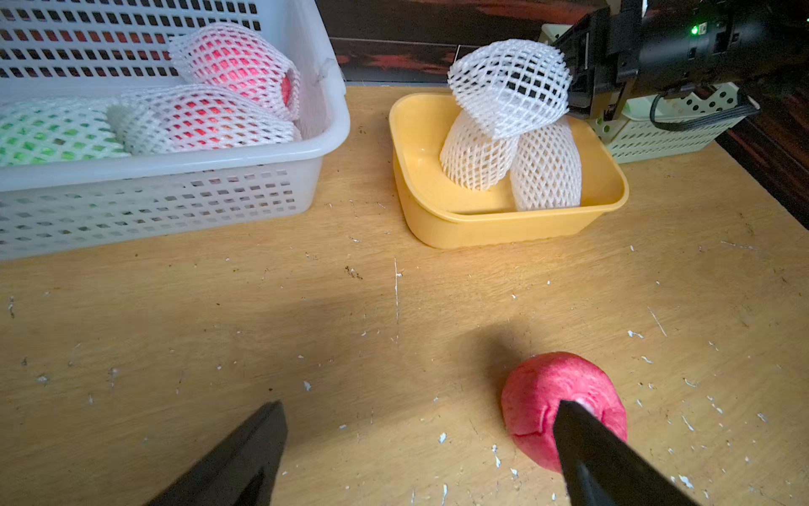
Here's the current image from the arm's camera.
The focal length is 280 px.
Tell me the name of whichever is farther from the gripper's fingertips, the bare red apple at (x=539, y=392) or the white basket at (x=175, y=166).
=> The white basket
As the frame is displayed, does the yellow tray at (x=437, y=219) sit down or up from the bare red apple at (x=539, y=392)?
=> Up
Sideways direction to move the gripper toward the yellow tray at (x=437, y=219)?
=> Right
Thinking about the yellow tray at (x=437, y=219), would the white basket at (x=175, y=166) need to go farther away from the camera or closer to the camera to end up in the same spot?
=> Farther
